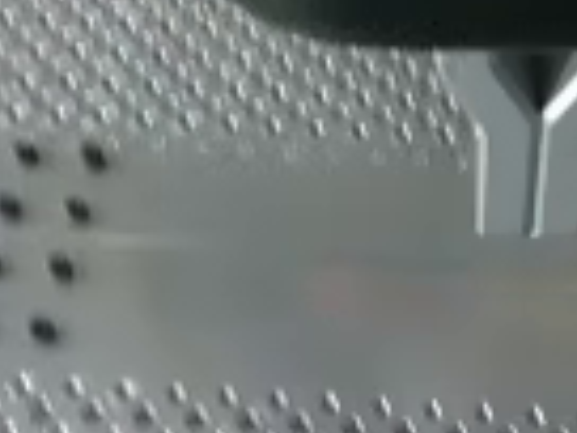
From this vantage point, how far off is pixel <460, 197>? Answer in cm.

56.1

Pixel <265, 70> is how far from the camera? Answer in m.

0.617

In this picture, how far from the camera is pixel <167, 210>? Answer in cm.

56.9

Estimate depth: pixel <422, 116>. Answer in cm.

59.2

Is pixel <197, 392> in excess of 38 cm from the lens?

yes

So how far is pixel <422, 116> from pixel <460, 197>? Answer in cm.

5.1

